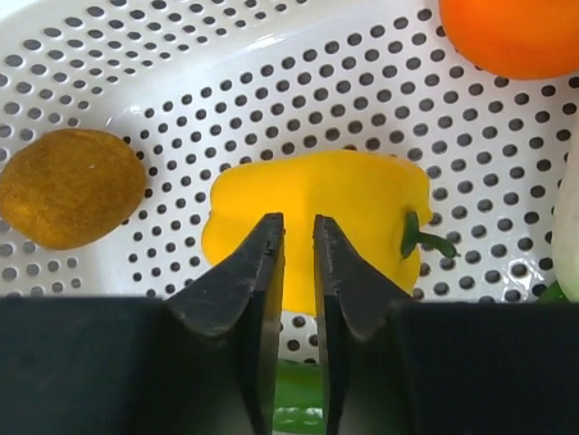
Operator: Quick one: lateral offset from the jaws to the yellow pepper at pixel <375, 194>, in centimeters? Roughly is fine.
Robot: right: 3 centimeters
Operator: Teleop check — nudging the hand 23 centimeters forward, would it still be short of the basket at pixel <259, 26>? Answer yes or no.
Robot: no
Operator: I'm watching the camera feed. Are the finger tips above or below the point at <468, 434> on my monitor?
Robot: above
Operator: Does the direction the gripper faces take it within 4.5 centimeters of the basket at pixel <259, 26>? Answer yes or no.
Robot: yes
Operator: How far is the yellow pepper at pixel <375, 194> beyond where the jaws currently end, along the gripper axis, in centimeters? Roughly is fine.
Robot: ~3 centimeters
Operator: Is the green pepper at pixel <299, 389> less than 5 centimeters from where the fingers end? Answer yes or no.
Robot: no
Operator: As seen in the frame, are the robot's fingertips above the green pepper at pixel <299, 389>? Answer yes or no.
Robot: yes
